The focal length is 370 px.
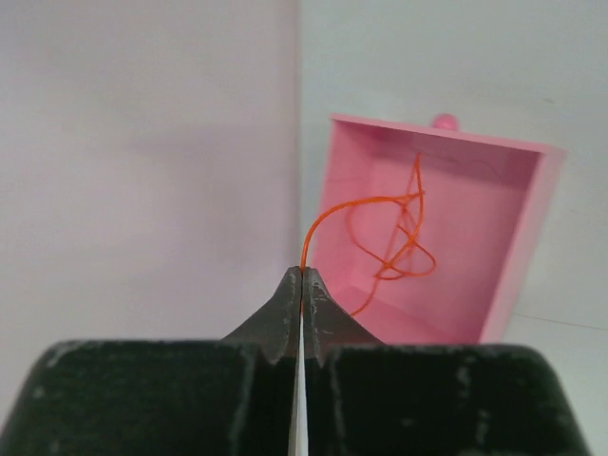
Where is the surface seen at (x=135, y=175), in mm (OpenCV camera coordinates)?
(-137, -44, 294)

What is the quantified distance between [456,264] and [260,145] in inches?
8.66

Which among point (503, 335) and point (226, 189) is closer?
point (503, 335)

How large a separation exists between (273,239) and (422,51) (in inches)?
9.14

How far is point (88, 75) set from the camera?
262mm

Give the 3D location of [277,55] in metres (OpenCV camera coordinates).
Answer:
(-0.031, -0.182, 0.384)

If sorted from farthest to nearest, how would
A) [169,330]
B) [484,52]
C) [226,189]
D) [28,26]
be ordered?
[226,189], [169,330], [484,52], [28,26]

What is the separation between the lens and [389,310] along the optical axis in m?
0.339

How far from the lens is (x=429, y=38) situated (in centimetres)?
29.9

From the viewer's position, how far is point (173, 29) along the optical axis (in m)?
0.301

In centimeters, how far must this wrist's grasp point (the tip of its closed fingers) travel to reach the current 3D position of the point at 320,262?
18.0

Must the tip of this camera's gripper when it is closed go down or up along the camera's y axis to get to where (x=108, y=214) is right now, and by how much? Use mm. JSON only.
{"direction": "up", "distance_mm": 31}

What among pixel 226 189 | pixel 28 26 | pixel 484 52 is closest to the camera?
pixel 28 26

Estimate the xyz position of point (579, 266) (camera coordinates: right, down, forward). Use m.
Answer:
(0.186, 0.024, 0.251)

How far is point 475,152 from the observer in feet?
0.934

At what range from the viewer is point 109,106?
27.4 cm

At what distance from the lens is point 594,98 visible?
235 millimetres

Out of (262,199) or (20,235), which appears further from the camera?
(262,199)

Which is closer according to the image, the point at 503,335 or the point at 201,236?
the point at 503,335

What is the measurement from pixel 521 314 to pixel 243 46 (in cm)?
33.6

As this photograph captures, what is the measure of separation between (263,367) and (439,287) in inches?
11.84

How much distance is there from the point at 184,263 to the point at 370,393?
32.6cm

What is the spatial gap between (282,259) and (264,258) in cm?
2.7

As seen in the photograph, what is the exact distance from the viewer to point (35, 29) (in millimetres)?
237

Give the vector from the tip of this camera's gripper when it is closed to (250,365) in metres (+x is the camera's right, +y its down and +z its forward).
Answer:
(-0.004, -0.003, -0.110)

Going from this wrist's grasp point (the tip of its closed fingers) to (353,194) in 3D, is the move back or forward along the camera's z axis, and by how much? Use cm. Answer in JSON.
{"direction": "forward", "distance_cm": 18.3}

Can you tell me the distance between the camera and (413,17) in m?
0.306
